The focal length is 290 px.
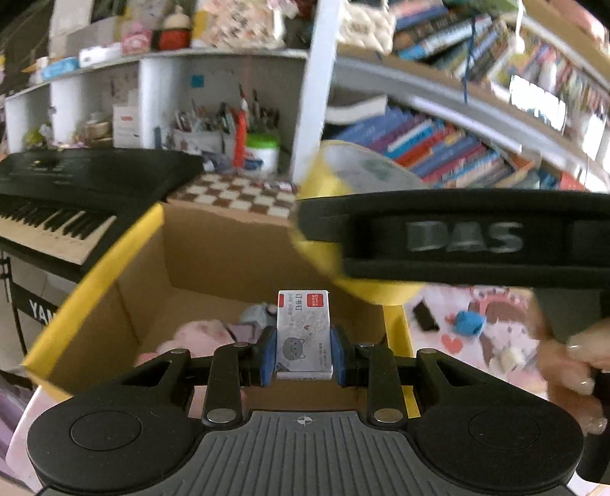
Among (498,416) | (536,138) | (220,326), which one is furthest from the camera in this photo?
(536,138)

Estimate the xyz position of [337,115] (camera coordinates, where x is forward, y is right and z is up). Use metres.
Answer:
(0.489, 0.059, 0.281)

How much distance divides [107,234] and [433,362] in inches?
18.36

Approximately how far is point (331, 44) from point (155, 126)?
485 millimetres

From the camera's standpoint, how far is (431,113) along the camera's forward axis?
0.476 m

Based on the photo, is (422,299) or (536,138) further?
(536,138)

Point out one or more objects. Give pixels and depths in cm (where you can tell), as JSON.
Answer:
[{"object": "small silver staple box", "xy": [304, 336], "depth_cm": 13.0}, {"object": "open cardboard box", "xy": [91, 290], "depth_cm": 16.9}, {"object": "tape roll", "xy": [328, 191]}, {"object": "pink desk mat", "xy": [469, 324], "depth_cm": 33.4}]

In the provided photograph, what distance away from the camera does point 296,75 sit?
63.9cm

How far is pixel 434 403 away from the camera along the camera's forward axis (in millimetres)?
65

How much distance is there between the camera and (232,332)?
25.4 cm

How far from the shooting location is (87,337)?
16.5 cm

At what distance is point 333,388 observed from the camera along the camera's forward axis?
0.260 metres

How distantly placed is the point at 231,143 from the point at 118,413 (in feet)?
2.327

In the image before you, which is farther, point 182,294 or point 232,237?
point 182,294

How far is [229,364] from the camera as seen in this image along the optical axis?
84 millimetres

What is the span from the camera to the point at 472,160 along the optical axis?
0.536m

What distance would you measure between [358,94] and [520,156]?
44.9cm

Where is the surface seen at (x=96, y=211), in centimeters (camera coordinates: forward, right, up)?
(41.2, -38.4, 9.4)
